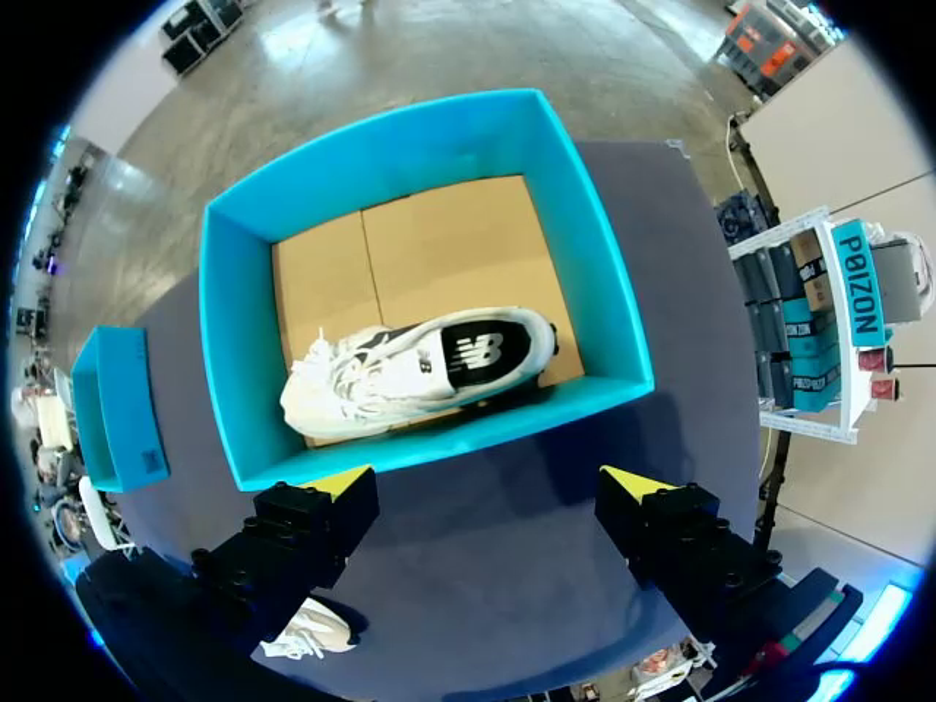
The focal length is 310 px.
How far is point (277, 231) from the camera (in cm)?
30.5
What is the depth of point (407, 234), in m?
0.339
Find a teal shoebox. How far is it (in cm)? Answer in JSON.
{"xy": [404, 152], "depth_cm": 26.1}
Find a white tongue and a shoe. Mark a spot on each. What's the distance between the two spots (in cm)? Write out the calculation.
White tongue: pixel (414, 373), depth ≈ 23.6 cm
Shoe: pixel (382, 379), depth ≈ 24.2 cm
Difference in the image plane ≈ 3.0 cm
Depth difference = 24.2 − 23.6 = 0.6 cm
Total distance = √(difference in the image plane² + depth difference²) = √(3.0² + 0.6²) = 3.1 cm
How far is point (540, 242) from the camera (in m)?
0.346
